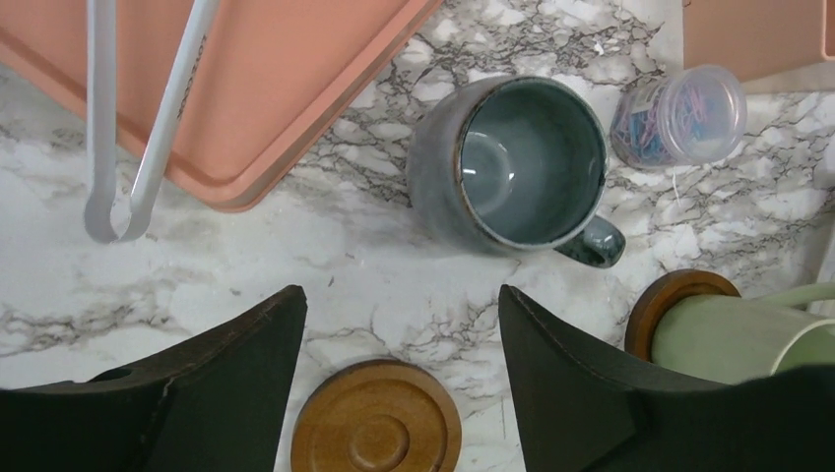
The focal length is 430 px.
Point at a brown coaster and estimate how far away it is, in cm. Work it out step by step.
Position in the image: (378, 425)
Edges: (299, 415), (457, 415)
Span in pixels = 457 − 299 = 158 px
Real span ≈ 10.0 cm
Depth = focal length × real span / span in pixels = 430 × 10.0 / 158 = 27.2 cm
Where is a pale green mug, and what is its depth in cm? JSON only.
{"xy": [729, 339], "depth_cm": 26.0}
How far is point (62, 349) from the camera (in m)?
0.229
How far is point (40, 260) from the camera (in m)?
0.223
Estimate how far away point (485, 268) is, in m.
0.288
